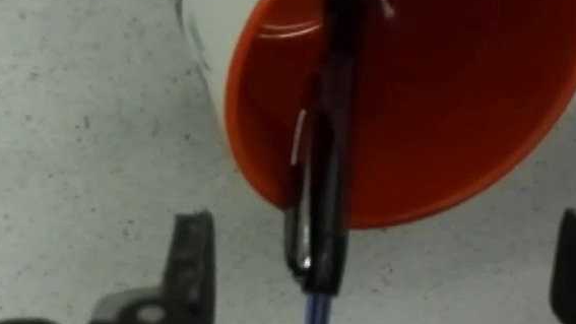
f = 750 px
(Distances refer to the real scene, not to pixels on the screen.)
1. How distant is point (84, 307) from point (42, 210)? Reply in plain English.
Point (42, 210) and point (84, 307) sit about 5.6 centimetres from each other.
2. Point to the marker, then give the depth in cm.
(333, 186), 16.3 centimetres
